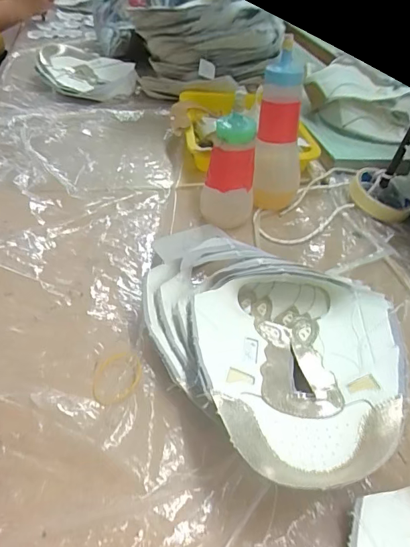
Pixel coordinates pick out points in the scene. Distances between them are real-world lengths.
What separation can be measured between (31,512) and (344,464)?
20.5 centimetres

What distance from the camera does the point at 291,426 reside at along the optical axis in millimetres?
303

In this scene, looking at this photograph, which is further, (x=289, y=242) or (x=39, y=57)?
(x=39, y=57)

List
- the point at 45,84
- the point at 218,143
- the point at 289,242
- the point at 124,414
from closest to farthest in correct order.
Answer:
the point at 124,414
the point at 218,143
the point at 289,242
the point at 45,84

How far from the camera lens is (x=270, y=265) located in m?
0.420

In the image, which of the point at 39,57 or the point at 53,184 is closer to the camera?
the point at 53,184

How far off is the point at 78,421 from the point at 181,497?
0.100m

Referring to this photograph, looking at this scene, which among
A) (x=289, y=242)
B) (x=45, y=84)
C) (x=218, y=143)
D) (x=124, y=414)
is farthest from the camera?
(x=45, y=84)

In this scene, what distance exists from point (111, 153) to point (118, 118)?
0.115 metres

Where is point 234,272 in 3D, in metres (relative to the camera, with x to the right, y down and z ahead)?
(0.029, -0.001, 0.416)

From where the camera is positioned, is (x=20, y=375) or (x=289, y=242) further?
(x=289, y=242)

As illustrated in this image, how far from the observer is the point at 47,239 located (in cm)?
48.7

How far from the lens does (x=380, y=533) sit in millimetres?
283

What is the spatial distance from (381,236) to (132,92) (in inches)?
20.07

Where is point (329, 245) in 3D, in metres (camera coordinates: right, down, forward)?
(0.151, -0.034, 0.522)

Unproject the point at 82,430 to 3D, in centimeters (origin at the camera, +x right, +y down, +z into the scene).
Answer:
(-9.3, 11.9, 32.8)

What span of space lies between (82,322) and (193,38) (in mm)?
499

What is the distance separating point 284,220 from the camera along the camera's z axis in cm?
55.9

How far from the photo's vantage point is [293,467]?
27.5cm

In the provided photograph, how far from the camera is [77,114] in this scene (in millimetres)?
694

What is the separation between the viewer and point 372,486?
31.1cm

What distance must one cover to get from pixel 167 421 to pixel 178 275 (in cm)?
13.5

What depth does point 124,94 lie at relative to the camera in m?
0.769
